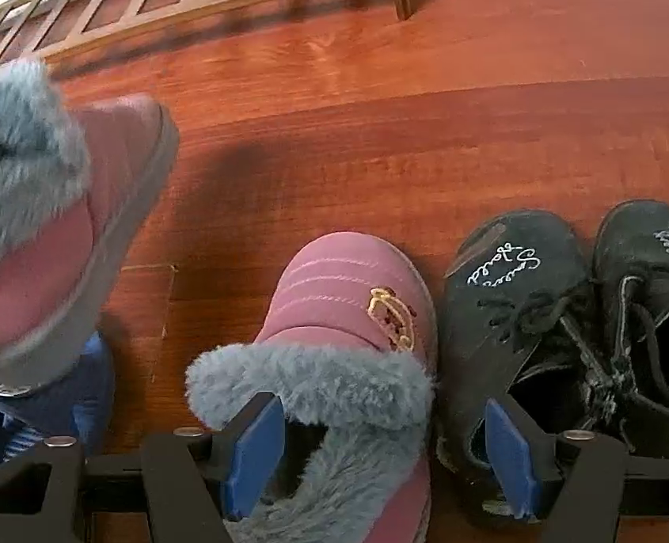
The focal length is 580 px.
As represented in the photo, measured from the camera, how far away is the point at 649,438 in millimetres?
186

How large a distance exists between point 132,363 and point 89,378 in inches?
1.41

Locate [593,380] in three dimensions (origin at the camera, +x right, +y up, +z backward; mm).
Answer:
(90, -39, -190)

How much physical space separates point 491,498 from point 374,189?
22.1 centimetres

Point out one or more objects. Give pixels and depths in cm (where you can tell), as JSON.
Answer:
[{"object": "dark lace-up shoe", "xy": [514, 320]}, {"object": "lifted pink boot", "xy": [62, 241], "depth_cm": 23.2}, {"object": "wooden floor", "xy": [561, 115], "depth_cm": 37.5}]

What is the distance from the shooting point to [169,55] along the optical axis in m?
0.547

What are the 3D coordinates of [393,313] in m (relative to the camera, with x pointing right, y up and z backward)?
(0.027, -0.019, -0.264)

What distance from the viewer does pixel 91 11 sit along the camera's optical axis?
0.560m

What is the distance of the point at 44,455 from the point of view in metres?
0.083

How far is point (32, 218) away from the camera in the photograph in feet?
0.708

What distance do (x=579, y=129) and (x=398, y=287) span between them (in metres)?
0.187

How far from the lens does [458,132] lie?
1.275ft

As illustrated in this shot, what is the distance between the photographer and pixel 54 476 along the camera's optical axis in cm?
7.8

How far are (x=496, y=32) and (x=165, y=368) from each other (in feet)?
1.174

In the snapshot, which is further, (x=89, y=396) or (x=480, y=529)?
(x=89, y=396)

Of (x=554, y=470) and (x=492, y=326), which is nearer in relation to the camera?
(x=554, y=470)

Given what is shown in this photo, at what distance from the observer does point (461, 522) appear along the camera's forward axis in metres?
0.252

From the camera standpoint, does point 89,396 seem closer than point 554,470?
No
